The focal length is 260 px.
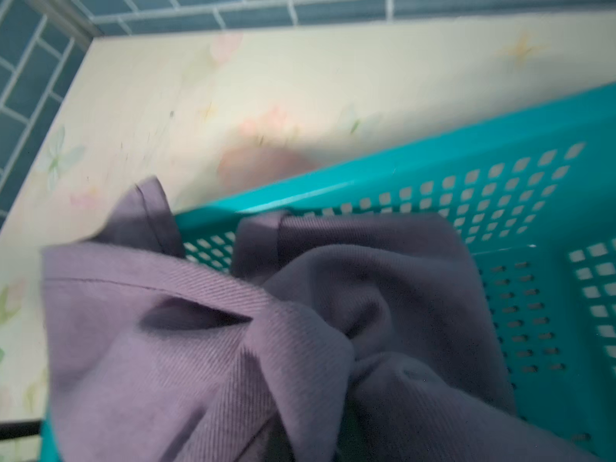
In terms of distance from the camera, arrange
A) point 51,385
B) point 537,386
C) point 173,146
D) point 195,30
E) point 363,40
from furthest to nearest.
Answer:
point 195,30
point 173,146
point 363,40
point 537,386
point 51,385

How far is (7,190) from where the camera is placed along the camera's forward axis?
442mm

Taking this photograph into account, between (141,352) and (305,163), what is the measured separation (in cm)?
20.9

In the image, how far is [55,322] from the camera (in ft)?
0.462

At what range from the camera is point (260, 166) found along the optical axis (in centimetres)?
28.8

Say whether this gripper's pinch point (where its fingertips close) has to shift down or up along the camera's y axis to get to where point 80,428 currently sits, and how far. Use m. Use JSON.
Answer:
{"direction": "down", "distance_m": 0.038}

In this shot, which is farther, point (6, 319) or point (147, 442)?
point (6, 319)

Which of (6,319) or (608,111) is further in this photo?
(6,319)

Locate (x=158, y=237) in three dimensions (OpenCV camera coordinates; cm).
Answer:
(-8.9, 0.4, 15.4)

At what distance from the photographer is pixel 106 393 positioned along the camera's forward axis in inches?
4.70

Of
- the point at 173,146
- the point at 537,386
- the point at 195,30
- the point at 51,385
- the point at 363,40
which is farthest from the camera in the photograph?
the point at 195,30

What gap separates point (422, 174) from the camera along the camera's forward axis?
5.06 inches

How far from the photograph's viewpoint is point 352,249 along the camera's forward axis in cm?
12.8

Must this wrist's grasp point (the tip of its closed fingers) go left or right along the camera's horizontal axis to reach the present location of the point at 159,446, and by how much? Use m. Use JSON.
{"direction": "left", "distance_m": 0.063}

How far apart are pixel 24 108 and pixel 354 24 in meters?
0.553

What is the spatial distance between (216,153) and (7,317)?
0.379m

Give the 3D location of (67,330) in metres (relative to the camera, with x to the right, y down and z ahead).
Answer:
(-0.131, 0.051, 0.140)

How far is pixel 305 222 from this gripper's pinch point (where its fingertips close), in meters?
0.079

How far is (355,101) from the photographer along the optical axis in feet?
0.889

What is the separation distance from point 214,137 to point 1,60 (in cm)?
40.7

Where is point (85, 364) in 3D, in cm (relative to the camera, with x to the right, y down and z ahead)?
(-12.1, 6.8, 13.9)

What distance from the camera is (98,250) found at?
4.96 inches

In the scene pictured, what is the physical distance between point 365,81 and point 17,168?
0.581m

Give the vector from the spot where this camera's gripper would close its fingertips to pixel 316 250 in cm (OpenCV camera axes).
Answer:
(0.5, -4.4, 3.4)

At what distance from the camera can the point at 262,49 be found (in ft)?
1.109

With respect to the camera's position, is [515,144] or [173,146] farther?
[173,146]

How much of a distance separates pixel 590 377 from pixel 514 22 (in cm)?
27.7
